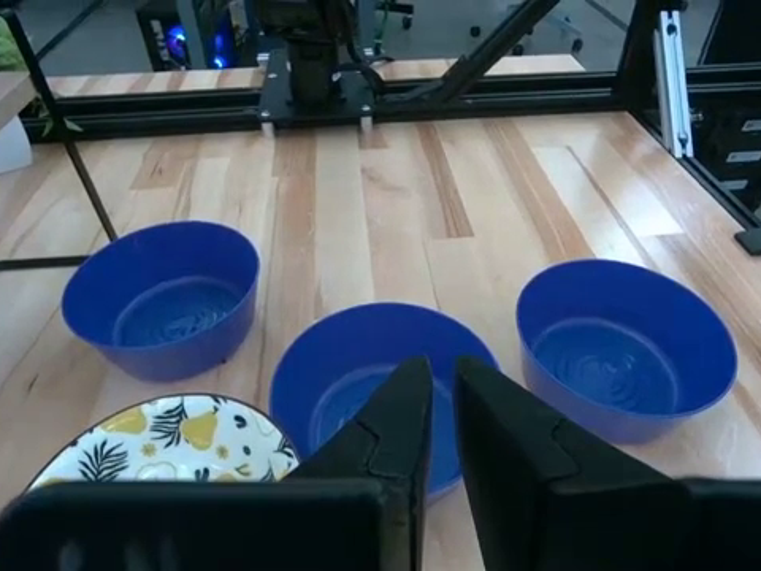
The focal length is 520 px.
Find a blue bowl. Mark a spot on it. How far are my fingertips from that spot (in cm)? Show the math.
Where the fingertips would meet: pixel (445, 380), depth ≈ 11.0 cm
Blue bowl: pixel (160, 294), depth ≈ 39.1 cm
Forward = object depth − fingertip depth = 39.1 − 11.0 = 28.1 cm
Right of the fingertips ≈ -19.1 cm
Down from the fingertips ≈ -1.6 cm
Distance = √(forward² + right² + down²) = √(28.1² + (-19.1)² + (-1.6)²) = 34.0 cm
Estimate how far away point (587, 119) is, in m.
0.613
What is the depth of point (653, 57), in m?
0.572
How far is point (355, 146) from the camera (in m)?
0.567
